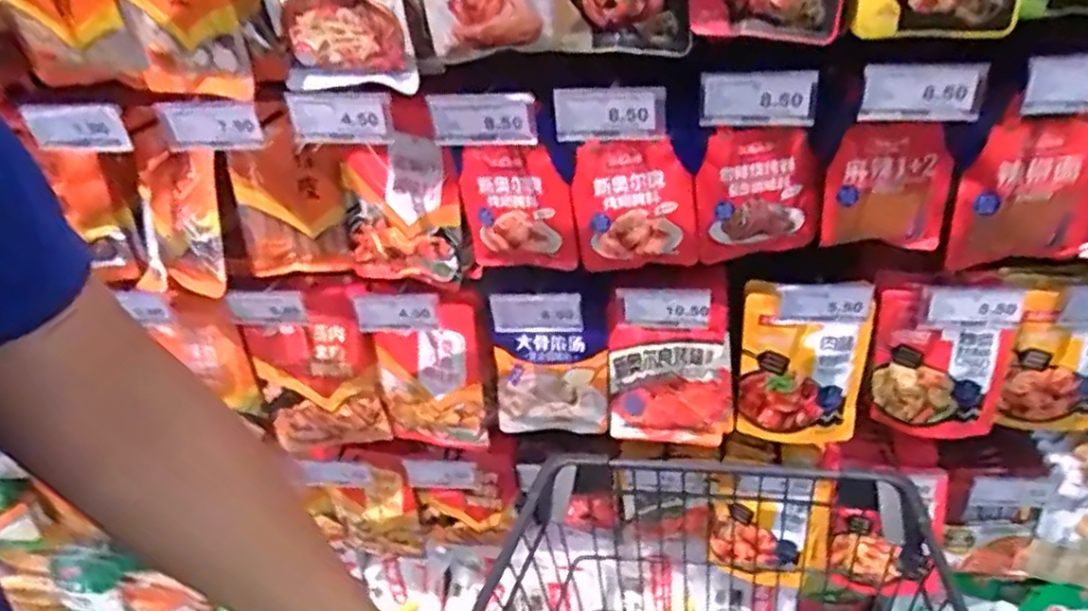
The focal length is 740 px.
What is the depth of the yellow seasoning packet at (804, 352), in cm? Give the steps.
Edges: (804, 284), (804, 445)
Actual size ≈ 19.1 cm
Size in the image = 445 - 284 = 161 px
Distance from the camera = focal length × actual size / size in the image = 740 × 19.1 / 161 = 87.8 cm
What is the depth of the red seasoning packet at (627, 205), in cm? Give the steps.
Edges: (635, 140), (635, 268)
Actual size ≈ 13.6 cm
Size in the image = 268 - 140 = 128 px
Distance from the camera = focal length × actual size / size in the image = 740 × 13.6 / 128 = 78.6 cm
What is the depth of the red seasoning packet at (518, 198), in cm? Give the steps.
Edges: (518, 145), (518, 266)
Actual size ≈ 13.2 cm
Size in the image = 266 - 145 = 121 px
Distance from the camera = focal length × actual size / size in the image = 740 × 13.2 / 121 = 80.7 cm
